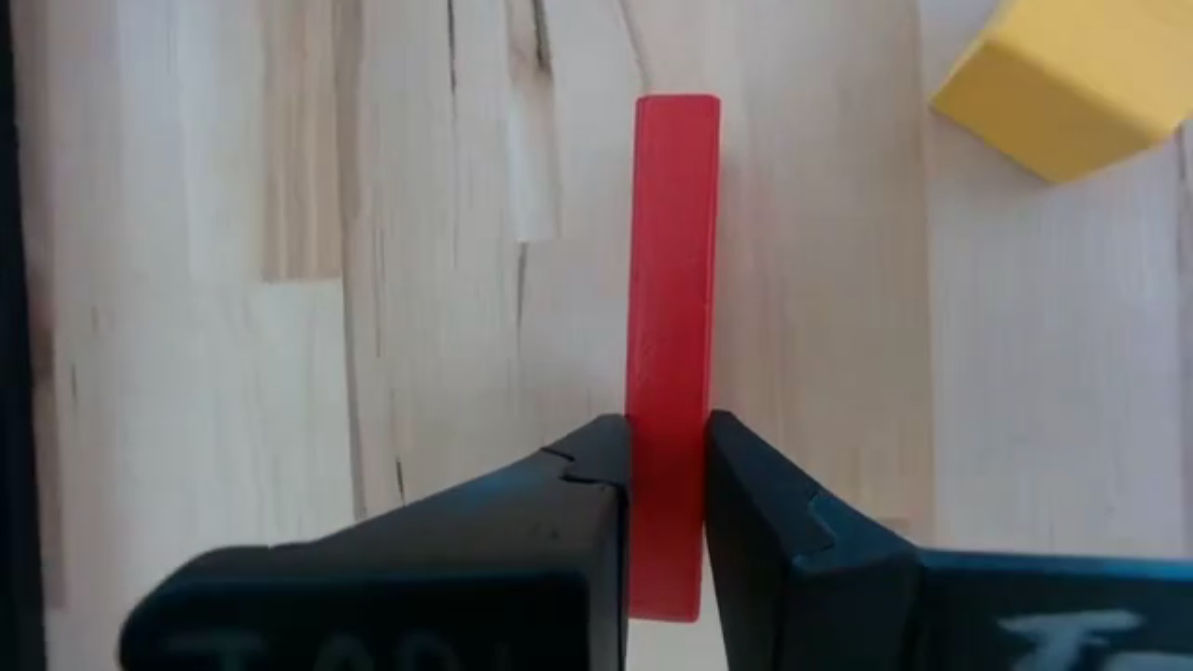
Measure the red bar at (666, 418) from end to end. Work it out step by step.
Physical size ≈ 8.6 cm
Edge pixels: (658, 617), (679, 96)
Size in the image = √((679 − 658)² + (617 − 96)²) = 521 px
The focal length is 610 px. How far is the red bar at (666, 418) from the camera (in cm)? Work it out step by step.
Depth = focal length × physical size ÷ size in the image = 610 × 8.6 ÷ 521 = 10.1 cm
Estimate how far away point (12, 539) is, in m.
0.160
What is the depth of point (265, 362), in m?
0.147
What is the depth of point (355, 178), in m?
0.142
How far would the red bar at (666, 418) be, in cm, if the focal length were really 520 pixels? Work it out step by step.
Depth = focal length × physical size ÷ size in the image = 520 × 8.6 ÷ 521 = 8.6 cm
